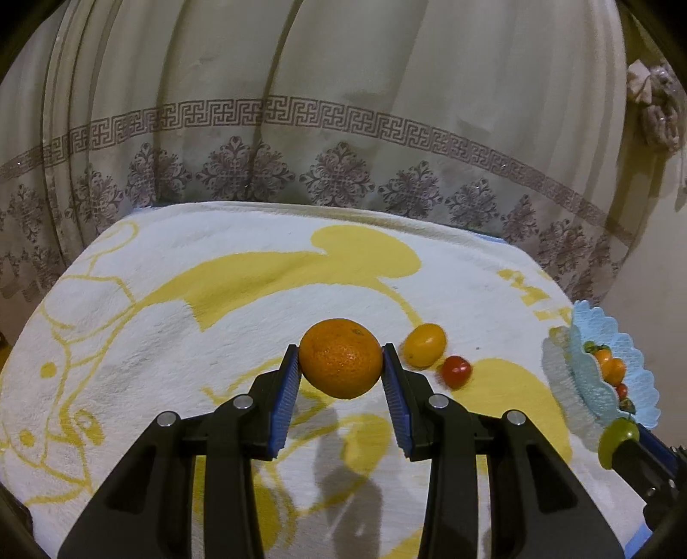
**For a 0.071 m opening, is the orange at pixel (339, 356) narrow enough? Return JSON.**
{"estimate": true}

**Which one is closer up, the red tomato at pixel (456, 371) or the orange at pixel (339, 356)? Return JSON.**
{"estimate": "orange"}

